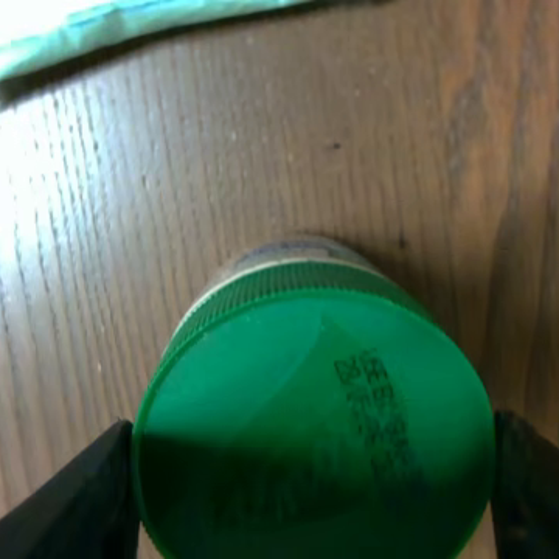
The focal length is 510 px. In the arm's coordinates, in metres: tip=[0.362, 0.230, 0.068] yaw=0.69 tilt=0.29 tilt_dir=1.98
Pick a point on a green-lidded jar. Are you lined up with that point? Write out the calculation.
Green-lidded jar: at (314, 435)
Going straight down, the gripper lands at: (303, 462)
Offset right in the image ≈ 0.001 m
Offset up in the image ≈ 0.011 m
Image right, in the arm's axes = (cos(yaw), sin(yaw)) = (cos(0.69), sin(0.69)) = (0.771, 0.637)
Image up, in the arm's axes = (-sin(yaw), cos(yaw)) = (-0.637, 0.771)
Move = offset right × image right + offset up × image up = 0.001 × (0.771, 0.637) + 0.011 × (-0.637, 0.771) = (-0.006, 0.009) m
Target = tip + move = (0.362, 0.230) + (-0.006, 0.009) = (0.356, 0.239) m
Distance to move = √((-0.006)² + 0.009²) = 0.011 m
Lined up (within 0.02 m)? 0.011 < 0.02, so yes
